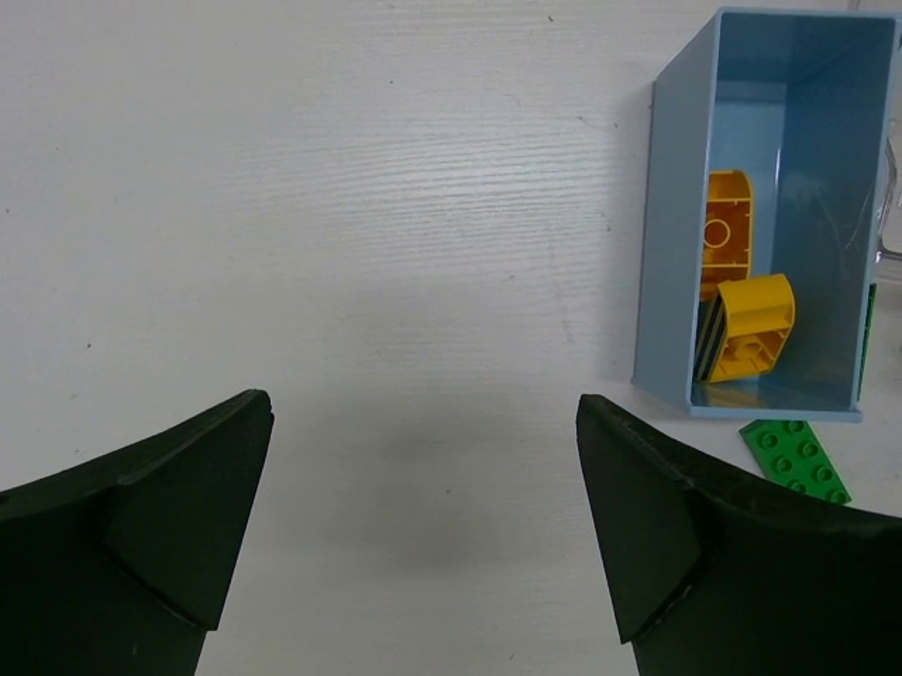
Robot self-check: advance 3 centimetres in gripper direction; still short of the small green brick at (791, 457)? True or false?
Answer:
True
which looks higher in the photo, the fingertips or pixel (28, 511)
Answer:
The fingertips are higher in the photo.
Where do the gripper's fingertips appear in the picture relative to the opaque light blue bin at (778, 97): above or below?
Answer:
In the picture, the gripper's fingertips are below the opaque light blue bin at (778, 97).
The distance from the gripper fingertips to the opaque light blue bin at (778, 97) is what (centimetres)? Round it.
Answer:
Estimated at 27 centimetres.
